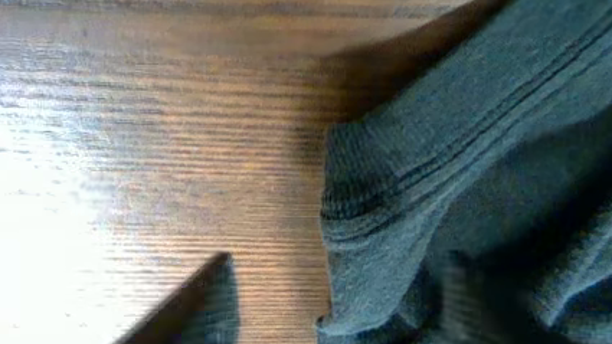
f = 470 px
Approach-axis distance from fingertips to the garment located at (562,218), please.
Approx. 3 cm.
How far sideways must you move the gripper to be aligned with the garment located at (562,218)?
About 6 cm to the right, I think.
